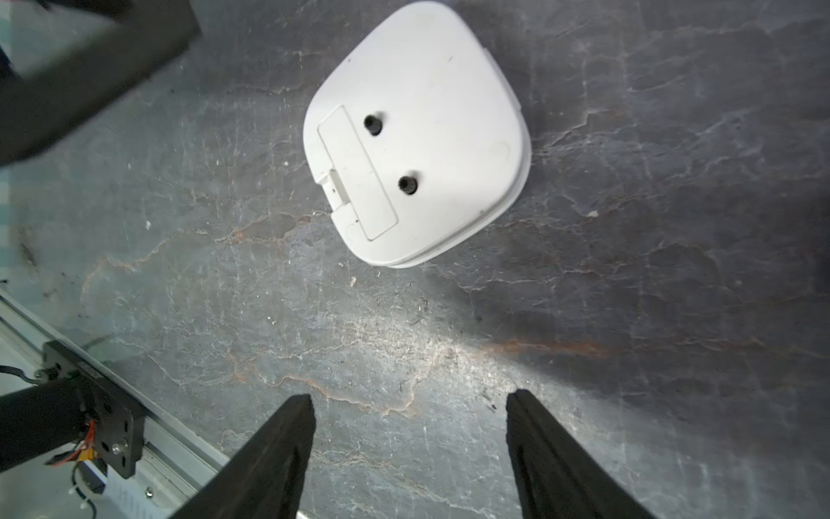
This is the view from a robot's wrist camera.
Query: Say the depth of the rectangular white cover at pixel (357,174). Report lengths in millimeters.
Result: 134 mm
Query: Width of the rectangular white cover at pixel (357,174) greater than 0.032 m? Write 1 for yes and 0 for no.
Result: 0
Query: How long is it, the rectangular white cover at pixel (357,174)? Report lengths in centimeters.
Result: 6.0 cm
